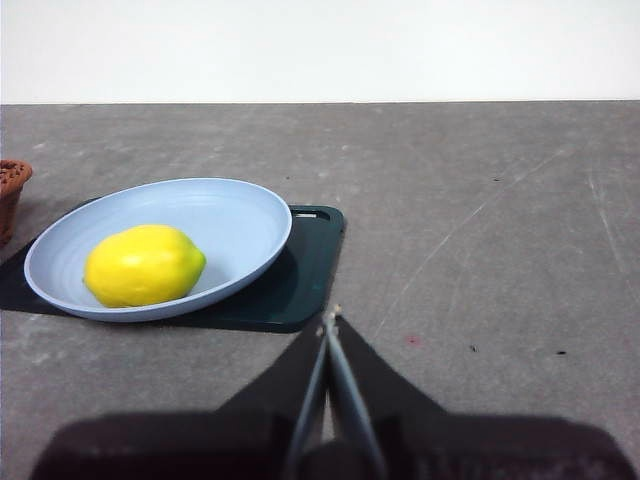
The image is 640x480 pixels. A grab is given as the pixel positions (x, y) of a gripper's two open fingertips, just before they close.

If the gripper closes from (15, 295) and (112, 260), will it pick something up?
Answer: Yes

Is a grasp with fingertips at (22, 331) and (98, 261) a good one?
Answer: No

